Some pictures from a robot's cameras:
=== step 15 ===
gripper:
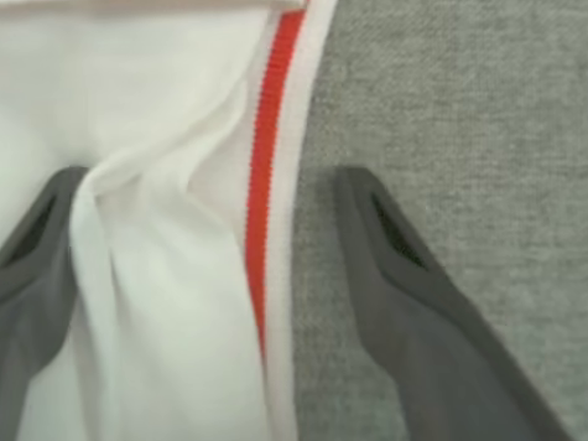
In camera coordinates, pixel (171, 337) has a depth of 9.4 cm.
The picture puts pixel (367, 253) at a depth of 8.6 cm.
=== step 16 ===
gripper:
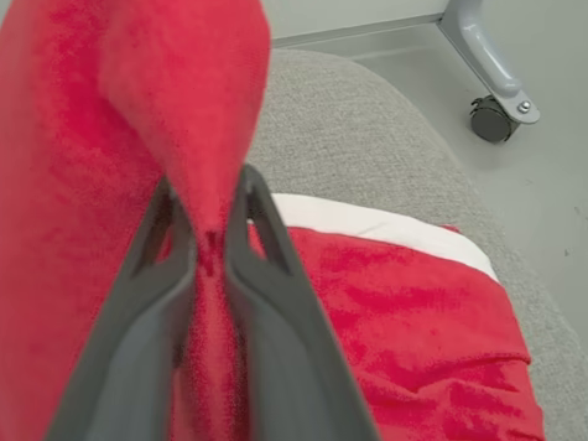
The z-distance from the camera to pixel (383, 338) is 24.0 cm.
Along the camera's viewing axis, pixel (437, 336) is 25.0 cm out.
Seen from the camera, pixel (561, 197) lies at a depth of 81.9 cm.
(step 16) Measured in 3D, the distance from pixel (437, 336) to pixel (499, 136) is 63.5 cm.
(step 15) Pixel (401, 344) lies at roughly 8.1 cm from the camera.
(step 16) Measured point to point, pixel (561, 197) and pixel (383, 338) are 65.3 cm apart.
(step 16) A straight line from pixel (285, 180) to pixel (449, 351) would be 10.7 cm long.
